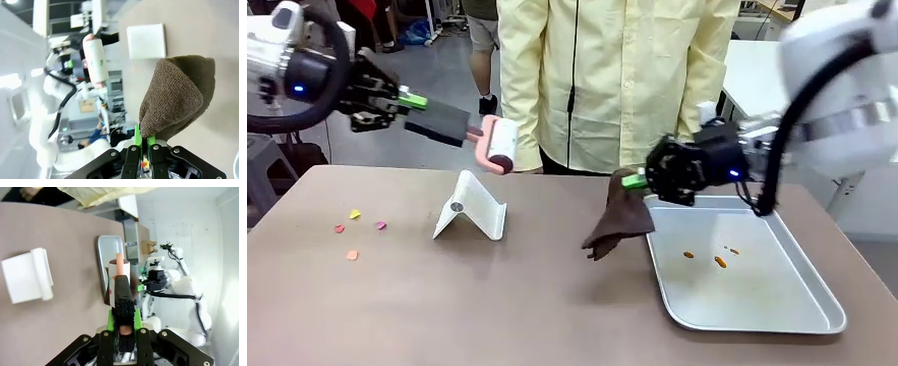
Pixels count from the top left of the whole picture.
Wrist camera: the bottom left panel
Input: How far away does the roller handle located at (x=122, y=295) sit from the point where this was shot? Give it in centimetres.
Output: Somewhere near 14.3 cm.
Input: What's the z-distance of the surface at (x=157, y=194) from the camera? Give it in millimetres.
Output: Close to 3005 mm.
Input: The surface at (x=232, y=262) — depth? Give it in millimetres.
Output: Around 2267 mm.
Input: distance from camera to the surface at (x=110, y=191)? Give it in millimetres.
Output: The depth is 420 mm.
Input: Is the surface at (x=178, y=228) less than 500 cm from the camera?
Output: Yes.
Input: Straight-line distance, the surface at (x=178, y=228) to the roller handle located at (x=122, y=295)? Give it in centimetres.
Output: 364.7 cm or so.
